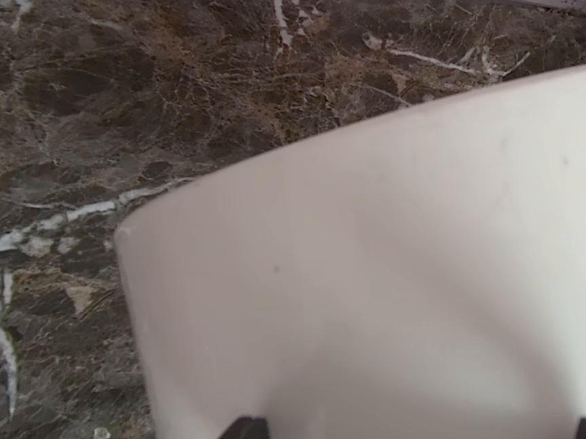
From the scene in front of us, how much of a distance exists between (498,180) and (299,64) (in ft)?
0.854

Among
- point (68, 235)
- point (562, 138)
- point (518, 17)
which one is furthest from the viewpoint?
point (518, 17)

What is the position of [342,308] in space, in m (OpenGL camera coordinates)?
(0.010, -0.016, -0.088)

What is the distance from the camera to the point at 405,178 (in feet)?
0.272

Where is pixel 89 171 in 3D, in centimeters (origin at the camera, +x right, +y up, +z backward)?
(-10.9, 2.7, -30.0)

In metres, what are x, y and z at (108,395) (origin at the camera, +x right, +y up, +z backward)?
(-0.095, -0.089, -0.297)

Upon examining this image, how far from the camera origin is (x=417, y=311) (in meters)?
0.083

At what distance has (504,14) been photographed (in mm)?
352

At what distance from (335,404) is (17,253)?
253mm

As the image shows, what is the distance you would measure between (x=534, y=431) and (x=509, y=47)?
0.354 m

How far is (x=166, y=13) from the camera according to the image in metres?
0.309

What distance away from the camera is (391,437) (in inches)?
3.34

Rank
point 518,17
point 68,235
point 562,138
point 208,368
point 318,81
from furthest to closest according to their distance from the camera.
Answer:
point 518,17, point 318,81, point 68,235, point 208,368, point 562,138

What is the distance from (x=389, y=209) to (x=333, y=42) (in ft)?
0.881

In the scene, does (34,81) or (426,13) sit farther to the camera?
(426,13)

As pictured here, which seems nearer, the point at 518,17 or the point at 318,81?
the point at 318,81

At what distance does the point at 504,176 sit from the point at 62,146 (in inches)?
10.78

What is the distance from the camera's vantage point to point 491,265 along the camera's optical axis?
3.14 inches

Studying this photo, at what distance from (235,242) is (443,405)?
1.95 inches

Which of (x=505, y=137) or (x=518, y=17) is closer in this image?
(x=505, y=137)

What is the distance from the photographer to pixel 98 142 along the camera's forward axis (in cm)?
30.1

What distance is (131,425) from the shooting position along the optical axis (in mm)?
298

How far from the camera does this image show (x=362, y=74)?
0.328m
